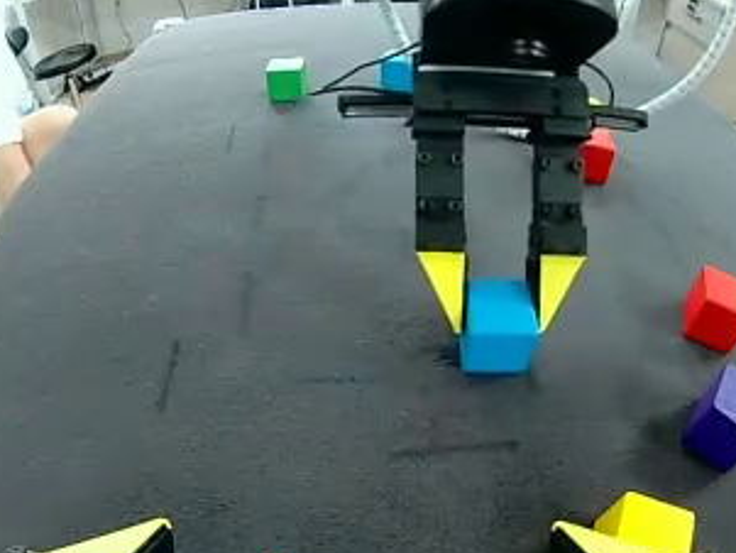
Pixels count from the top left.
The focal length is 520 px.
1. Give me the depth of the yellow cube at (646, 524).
Close to 14.1 cm.
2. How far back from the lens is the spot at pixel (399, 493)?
18.4 cm.
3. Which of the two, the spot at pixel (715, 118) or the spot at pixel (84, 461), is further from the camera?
The spot at pixel (715, 118) is more distant.
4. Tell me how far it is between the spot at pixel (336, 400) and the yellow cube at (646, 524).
I get 13.5 cm.
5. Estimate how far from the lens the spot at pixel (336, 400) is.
21.5 cm, roughly.
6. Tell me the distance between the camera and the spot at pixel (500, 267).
Looks like 27.3 cm.
